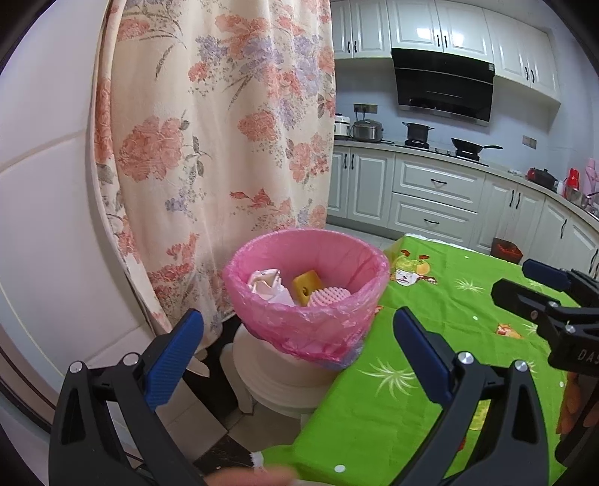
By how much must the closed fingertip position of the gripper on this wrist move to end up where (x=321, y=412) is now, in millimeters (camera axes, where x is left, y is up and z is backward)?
(-27, -155, -82)

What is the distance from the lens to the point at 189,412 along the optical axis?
43.3 centimetres

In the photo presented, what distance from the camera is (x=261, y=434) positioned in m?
0.604

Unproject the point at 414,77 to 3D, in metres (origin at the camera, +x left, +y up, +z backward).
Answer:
(-0.994, 1.447, -1.397)

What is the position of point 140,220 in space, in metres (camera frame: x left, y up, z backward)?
(0.225, 0.037, -0.274)

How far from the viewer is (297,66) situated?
465 mm

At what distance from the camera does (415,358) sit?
0.263 ft

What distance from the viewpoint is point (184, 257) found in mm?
336

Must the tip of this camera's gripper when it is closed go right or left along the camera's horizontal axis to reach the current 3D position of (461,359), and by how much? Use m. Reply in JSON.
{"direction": "right", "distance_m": 0.058}

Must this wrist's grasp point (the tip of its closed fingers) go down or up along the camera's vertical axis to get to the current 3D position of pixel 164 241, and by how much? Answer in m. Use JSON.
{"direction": "up", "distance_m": 0.042}

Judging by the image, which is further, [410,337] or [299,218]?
[299,218]

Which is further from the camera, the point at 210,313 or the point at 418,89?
the point at 418,89

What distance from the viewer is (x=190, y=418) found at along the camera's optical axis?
435mm

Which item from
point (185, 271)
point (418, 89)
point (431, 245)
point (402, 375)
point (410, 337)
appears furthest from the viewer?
point (418, 89)

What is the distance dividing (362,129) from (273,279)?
6.283 feet

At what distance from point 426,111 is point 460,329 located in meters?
2.170

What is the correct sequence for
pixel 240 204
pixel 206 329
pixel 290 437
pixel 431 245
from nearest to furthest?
pixel 206 329 → pixel 240 204 → pixel 431 245 → pixel 290 437

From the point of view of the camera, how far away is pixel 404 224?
1.761 metres

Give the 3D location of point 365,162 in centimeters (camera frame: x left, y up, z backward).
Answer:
(-54.7, 67.7, -172.8)

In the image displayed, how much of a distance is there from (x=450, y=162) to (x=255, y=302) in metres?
1.732

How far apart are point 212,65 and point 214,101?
0.074m

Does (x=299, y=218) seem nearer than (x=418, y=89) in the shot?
Yes

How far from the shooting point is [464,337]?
27.4 centimetres

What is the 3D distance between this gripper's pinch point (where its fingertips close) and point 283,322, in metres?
0.132

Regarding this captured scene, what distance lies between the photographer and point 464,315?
31.5 centimetres

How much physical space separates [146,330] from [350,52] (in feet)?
7.678

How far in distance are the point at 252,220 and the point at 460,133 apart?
7.051ft
